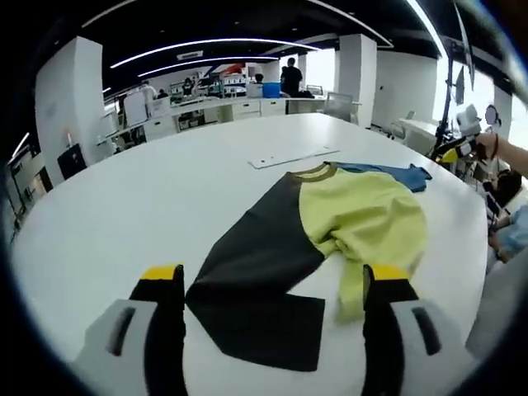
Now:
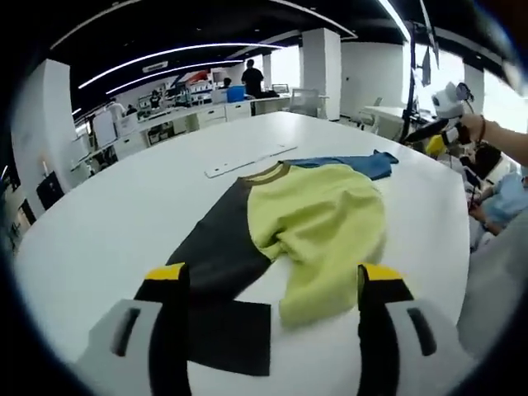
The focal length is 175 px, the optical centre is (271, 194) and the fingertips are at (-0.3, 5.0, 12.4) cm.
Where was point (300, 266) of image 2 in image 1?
[353, 264]
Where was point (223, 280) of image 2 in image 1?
[275, 273]
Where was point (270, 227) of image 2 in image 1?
[326, 223]
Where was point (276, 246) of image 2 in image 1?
[330, 243]
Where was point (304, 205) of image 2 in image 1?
[358, 207]
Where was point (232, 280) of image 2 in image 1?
[284, 274]
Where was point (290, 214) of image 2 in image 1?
[346, 213]
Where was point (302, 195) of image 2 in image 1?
[353, 197]
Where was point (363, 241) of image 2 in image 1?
[410, 247]
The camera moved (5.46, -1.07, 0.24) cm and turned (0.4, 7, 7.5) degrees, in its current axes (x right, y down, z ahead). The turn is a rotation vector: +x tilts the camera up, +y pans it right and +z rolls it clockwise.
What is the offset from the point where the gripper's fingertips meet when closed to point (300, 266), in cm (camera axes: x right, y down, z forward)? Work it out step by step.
Match in image 1: (353, 264)
Lens distortion: too large to triangulate
Depth by eye: about 19.4 cm
Right of the camera: about 3.5 cm
Down from the camera: about 8.5 cm
Offset = (right, down, depth) - fingertips = (3.5, 8.5, 19.4) - (-0.3, 5.0, 12.4) = (3.8, 3.5, 7.0) cm
Between the fingers? no
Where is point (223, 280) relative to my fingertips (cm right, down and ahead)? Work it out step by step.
Match in image 1: (275, 273)
Lens distortion: too large to triangulate
Depth by eye: about 18.6 cm
Right of the camera: about -5.7 cm
Down from the camera: about 10.2 cm
Offset = (right, down, depth) - fingertips = (-5.7, 10.2, 18.6) - (-0.3, 5.0, 12.4) = (-5.4, 5.2, 6.2) cm
Between the fingers? no
